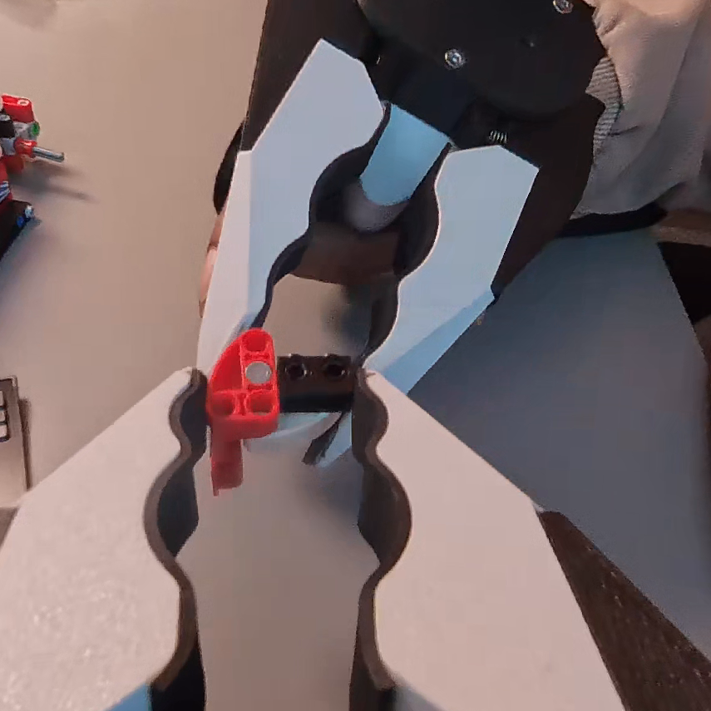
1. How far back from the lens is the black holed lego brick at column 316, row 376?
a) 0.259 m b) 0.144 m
b
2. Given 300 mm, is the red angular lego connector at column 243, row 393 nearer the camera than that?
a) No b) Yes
b
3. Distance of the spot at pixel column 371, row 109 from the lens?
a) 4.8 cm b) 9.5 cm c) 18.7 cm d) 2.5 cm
c
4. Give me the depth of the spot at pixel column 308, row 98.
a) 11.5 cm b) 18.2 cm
b
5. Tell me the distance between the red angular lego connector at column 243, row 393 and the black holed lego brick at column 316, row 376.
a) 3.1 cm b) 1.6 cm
b
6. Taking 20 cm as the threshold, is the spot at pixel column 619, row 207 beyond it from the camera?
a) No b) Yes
b
